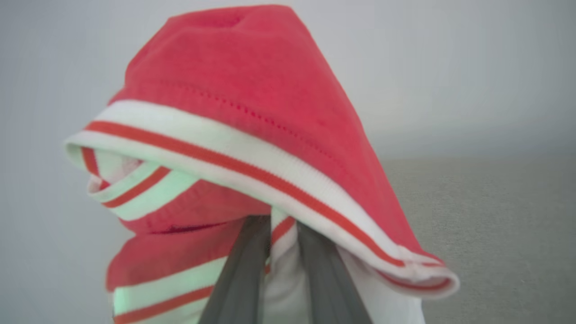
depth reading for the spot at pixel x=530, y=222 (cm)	30.8
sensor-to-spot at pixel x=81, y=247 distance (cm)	49.1
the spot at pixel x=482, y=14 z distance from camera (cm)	29.6
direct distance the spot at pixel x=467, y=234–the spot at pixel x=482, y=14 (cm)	31.6
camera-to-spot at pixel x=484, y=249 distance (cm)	29.7
